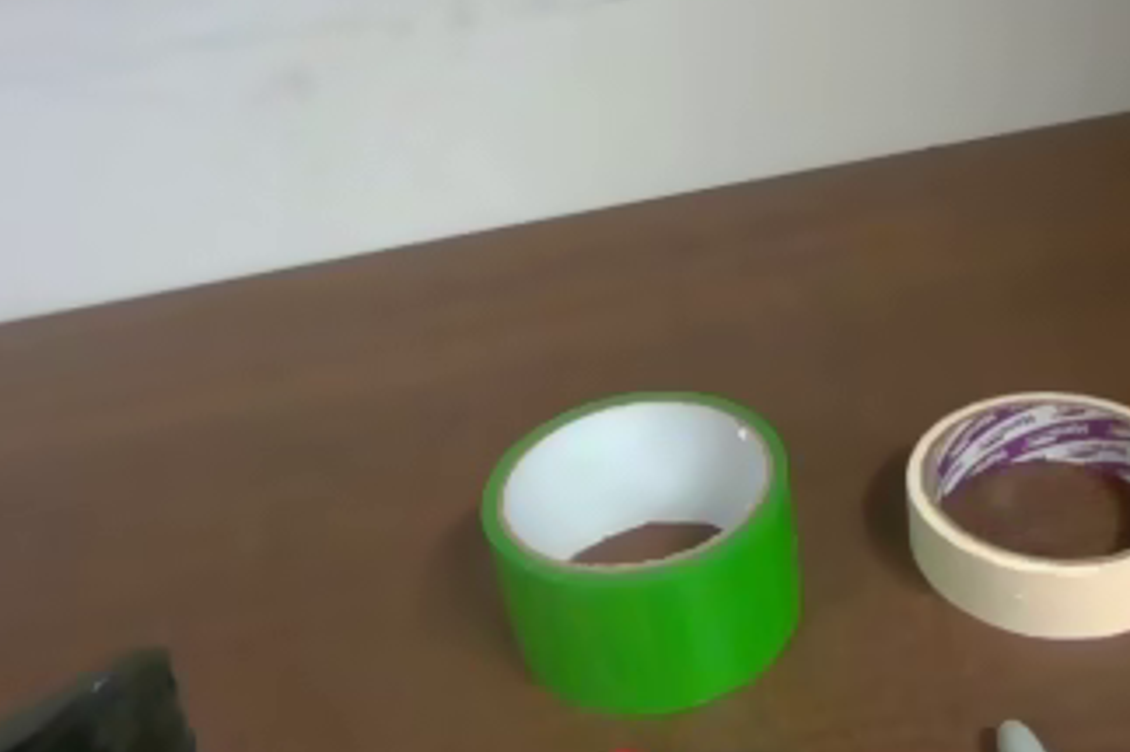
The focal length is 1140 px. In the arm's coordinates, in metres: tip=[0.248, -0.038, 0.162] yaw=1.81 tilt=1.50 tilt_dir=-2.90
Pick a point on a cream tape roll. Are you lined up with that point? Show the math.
Cream tape roll: pixel (1051, 564)
Spot straight below the gripper: below the picture
Error right in the picture ≈ 0.071 m
Error up in the picture ≈ 0.176 m
Picture right, in the arm's axes = (cos(yaw), sin(yaw)) = (cos(1.81), sin(1.81)) = (-0.237, 0.972)
Picture up, in the arm's axes = (-sin(yaw), cos(yaw)) = (-0.972, -0.237)
Move = error right × picture right + error up × picture up = 0.071 × (-0.237, 0.972) + 0.176 × (-0.972, -0.237) = (-0.188, 0.027) m
Target = tip + move = (0.248, -0.038) + (-0.188, 0.027) = (0.060, -0.011) m
Distance to move = √((-0.188)² + 0.027²) = 0.190 m
Lined up (within 0.02 m)? 0.190 ≥ 0.02, so no
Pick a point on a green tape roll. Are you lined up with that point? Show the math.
Green tape roll: pixel (648, 617)
Spot straight below the gripper: below the picture
Error right in the picture ≈ -0.041 m
Error up in the picture ≈ 0.157 m
Picture right, in the arm's axes = (cos(yaw), sin(yaw)) = (cos(1.81), sin(1.81)) = (-0.237, 0.972)
Picture up, in the arm's axes = (-sin(yaw), cos(yaw)) = (-0.972, -0.237)
Move = error right × picture right + error up × picture up = -0.041 × (-0.237, 0.972) + 0.157 × (-0.972, -0.237) = (-0.143, -0.077) m
Target = tip + move = (0.248, -0.038) + (-0.143, -0.077) = (0.105, -0.115) m
Distance to move = √((-0.143)² + (-0.077)²) = 0.162 m
Lined up (within 0.02 m)? 0.162 ≥ 0.02, so no
